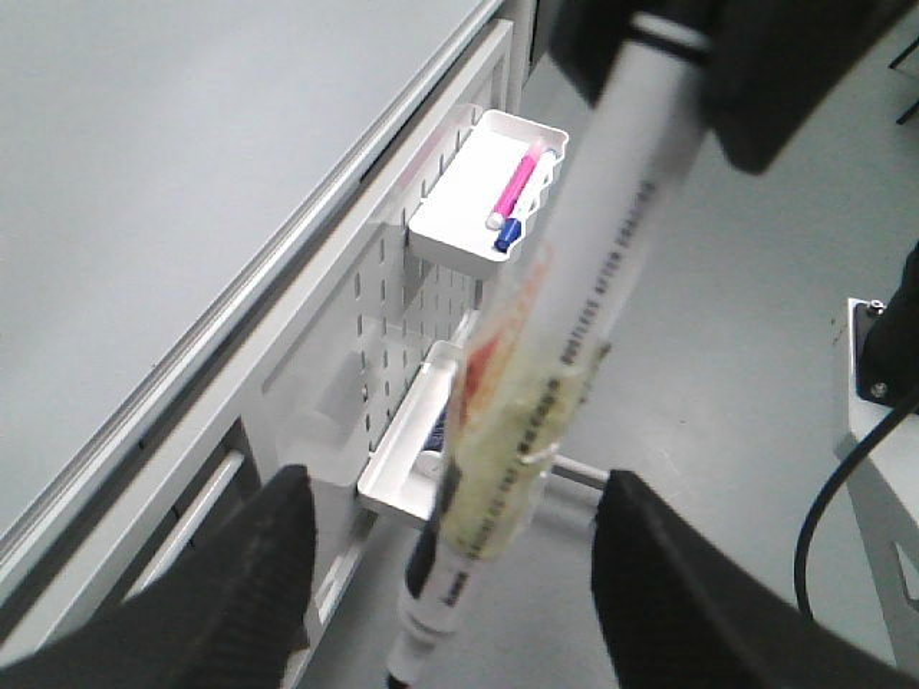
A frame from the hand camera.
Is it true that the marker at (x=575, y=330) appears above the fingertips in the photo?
yes
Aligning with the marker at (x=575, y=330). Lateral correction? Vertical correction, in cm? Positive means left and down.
-1.8, -3.2
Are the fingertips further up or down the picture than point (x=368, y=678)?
up
